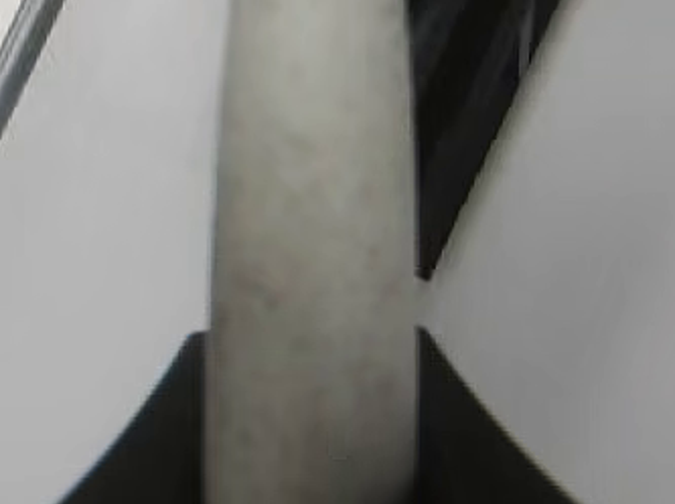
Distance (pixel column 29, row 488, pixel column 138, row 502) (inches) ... 12
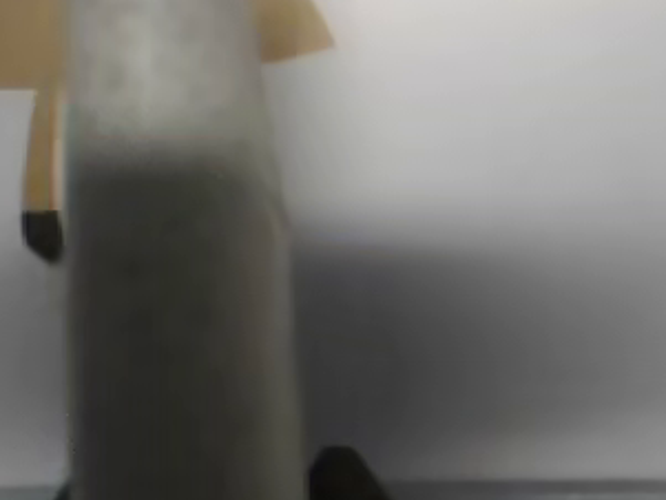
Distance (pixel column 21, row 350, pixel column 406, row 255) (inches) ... 2
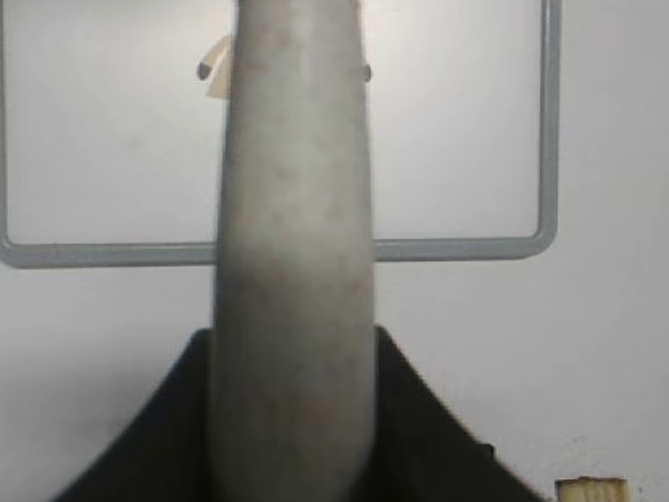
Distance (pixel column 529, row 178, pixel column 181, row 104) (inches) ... 6
